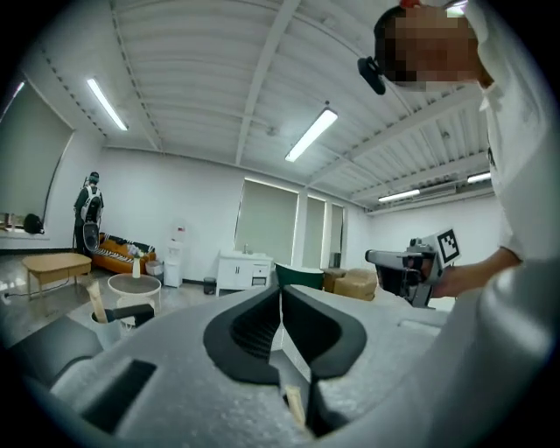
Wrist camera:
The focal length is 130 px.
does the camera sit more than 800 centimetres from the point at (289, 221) nope
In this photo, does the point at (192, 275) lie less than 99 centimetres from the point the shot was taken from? nope
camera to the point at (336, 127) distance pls 172 centimetres
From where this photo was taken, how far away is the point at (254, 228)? 310 centimetres
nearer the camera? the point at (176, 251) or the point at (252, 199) the point at (176, 251)
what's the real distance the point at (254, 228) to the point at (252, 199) 72 centimetres
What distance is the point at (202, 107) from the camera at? 145 centimetres
